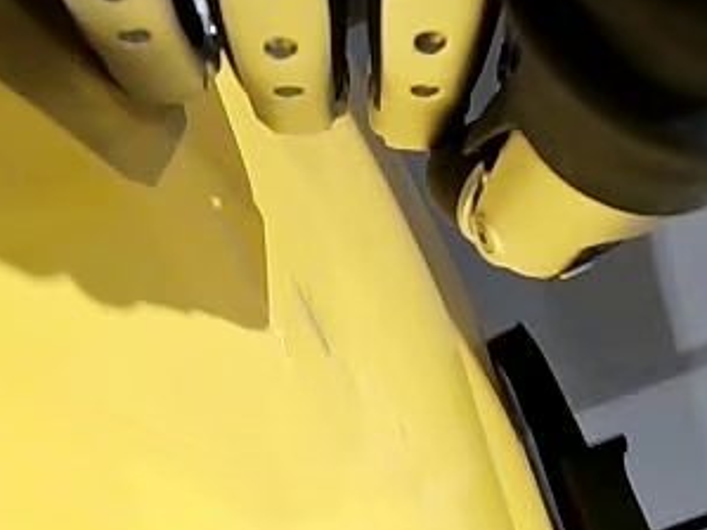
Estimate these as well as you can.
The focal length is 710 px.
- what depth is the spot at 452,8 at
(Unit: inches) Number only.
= 3.3
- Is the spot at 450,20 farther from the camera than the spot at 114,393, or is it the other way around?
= spot at 114,393
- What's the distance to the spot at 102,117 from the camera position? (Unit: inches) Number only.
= 3.7
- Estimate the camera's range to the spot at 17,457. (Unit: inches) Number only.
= 3.7
